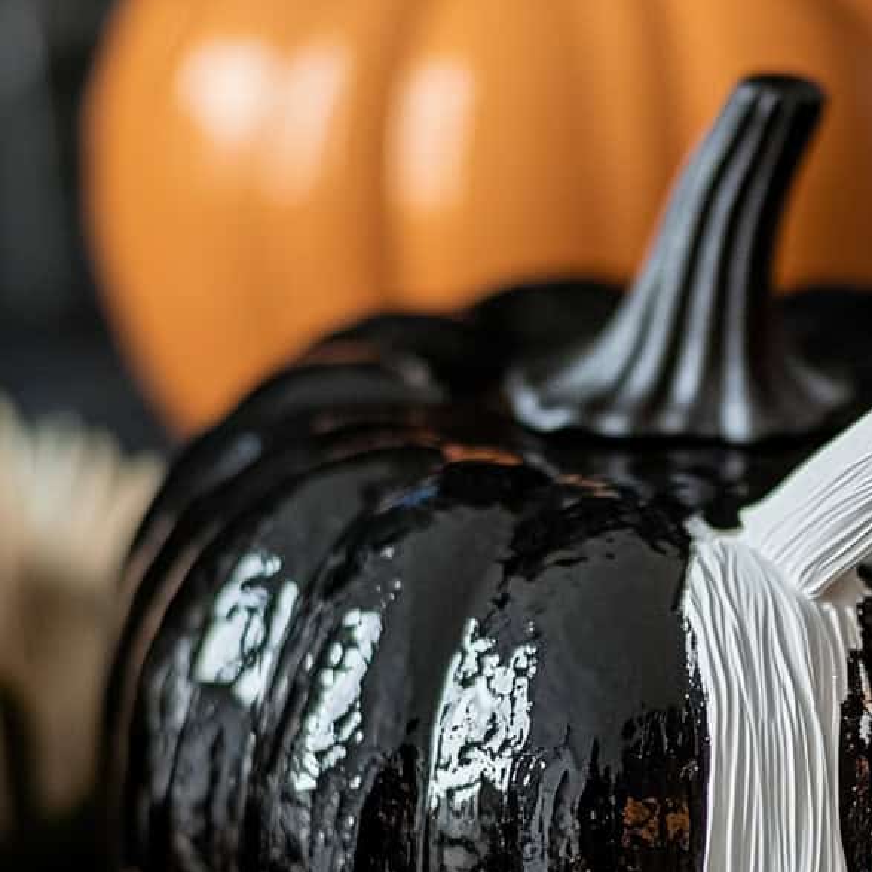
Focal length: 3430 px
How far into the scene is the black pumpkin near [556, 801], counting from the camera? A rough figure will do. about 15 in
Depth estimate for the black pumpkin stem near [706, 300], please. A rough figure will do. about 17 in
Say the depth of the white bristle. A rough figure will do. about 15 in
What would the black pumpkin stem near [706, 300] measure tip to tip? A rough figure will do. about 2 in
